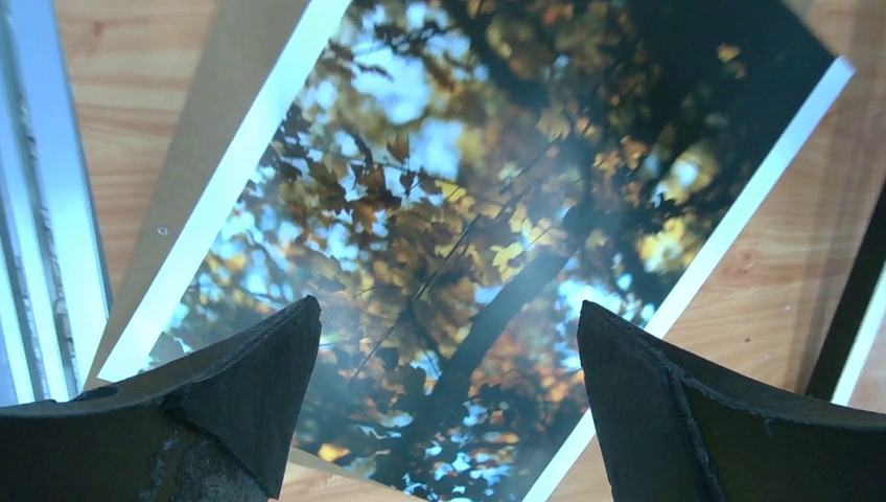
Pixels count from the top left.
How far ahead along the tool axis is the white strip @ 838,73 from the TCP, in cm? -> About 19.4 centimeters.
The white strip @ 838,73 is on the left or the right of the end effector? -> Right, as far as I can tell.
